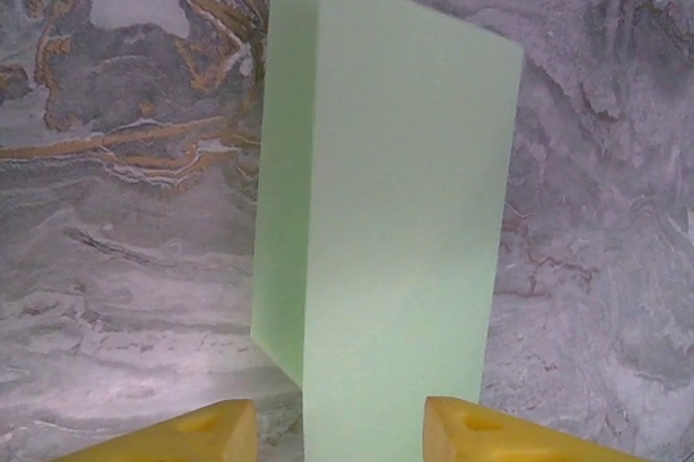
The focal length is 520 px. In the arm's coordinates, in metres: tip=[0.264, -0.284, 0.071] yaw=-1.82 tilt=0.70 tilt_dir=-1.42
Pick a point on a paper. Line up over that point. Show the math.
Paper: at (393, 94)
Going straight down, the gripper lands at: (205, 331)
Error right in the picture ≈ 0.044 m
Error up in the picture ≈ 0.062 m
Picture right, in the arm's axes = (cos(yaw), sin(yaw)) = (cos(-1.82), sin(-1.82)) = (-0.247, -0.969)
Picture up, in the arm's axes = (-sin(yaw), cos(yaw)) = (0.969, -0.247)
Move = error right * picture right + error up * picture up = 0.044 * (-0.247, -0.969) + 0.062 * (0.969, -0.247) = (0.049, -0.058) m
Goal = tip + move = (0.264, -0.284) + (0.049, -0.058) = (0.313, -0.342) m
Distance to move = sqrt(0.049^2 + (-0.058)^2) = 0.076 m
Lined up already (within 0.02 m)? 0.076 >= 0.02, so no
